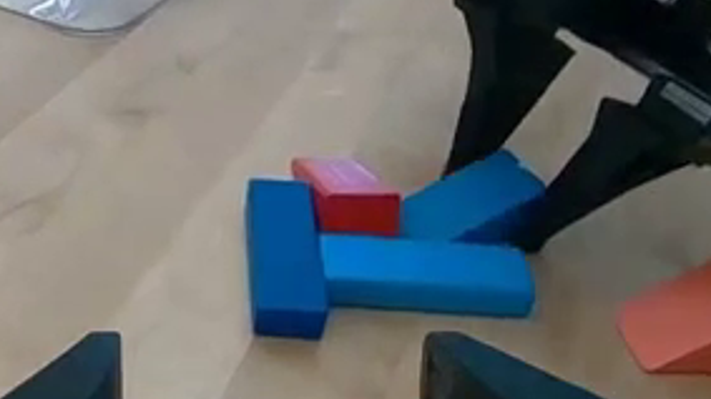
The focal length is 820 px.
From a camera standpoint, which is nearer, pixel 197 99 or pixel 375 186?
pixel 375 186

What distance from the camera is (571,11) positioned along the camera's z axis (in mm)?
287

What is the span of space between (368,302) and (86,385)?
216 millimetres

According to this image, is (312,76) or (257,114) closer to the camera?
(257,114)

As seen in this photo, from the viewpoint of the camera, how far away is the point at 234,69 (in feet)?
1.370

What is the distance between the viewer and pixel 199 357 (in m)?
0.265

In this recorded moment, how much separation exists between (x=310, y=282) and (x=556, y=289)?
101 mm

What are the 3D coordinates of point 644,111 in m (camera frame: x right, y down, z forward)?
(0.093, -0.029, 0.295)

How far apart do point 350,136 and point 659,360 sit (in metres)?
0.160

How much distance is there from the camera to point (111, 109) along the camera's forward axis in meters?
0.371

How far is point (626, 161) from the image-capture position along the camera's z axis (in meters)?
0.307

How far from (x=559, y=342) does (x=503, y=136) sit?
95mm

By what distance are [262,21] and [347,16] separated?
0.173ft

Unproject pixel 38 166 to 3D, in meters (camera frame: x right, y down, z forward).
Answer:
(-0.133, -0.014, 0.327)

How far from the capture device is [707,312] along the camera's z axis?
11.98 inches

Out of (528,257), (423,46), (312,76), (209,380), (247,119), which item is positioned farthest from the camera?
(423,46)

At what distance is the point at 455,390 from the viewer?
96mm

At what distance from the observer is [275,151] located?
367 millimetres

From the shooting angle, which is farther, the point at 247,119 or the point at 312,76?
the point at 312,76

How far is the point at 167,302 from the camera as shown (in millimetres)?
282

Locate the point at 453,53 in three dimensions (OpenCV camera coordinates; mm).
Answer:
(51, -80, 472)

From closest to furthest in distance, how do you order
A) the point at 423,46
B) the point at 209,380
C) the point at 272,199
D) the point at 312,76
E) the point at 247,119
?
the point at 209,380
the point at 272,199
the point at 247,119
the point at 312,76
the point at 423,46

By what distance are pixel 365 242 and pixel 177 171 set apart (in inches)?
3.58
